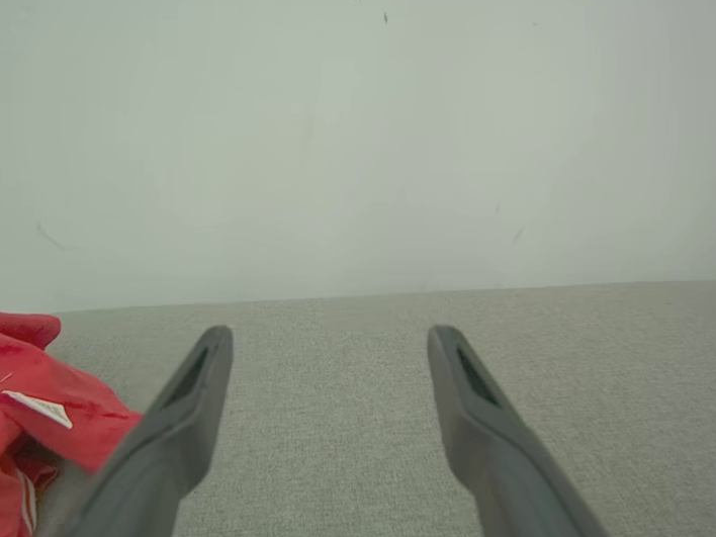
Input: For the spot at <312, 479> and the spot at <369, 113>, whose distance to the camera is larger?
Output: the spot at <369, 113>
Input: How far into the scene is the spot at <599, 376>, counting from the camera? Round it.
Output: roughly 33 centimeters
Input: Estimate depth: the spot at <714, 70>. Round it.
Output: roughly 56 centimeters
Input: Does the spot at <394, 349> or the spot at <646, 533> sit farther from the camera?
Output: the spot at <394, 349>
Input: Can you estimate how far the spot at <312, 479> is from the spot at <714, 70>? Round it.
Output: roughly 61 centimeters
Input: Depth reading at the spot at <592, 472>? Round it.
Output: roughly 25 centimeters
